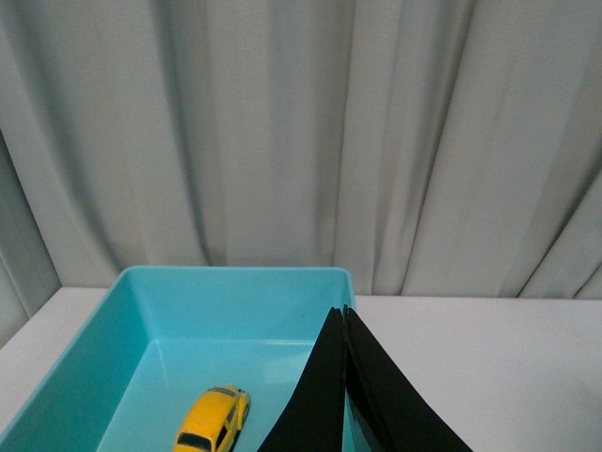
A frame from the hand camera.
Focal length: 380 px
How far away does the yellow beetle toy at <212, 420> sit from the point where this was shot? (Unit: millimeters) 305 millimeters
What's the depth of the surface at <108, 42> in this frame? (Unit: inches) 13.6 inches
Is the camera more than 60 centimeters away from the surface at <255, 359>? Nope
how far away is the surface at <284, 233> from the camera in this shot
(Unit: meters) 0.462 meters
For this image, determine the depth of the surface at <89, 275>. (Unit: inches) 20.4 inches
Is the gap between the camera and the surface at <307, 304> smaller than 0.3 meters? Nope
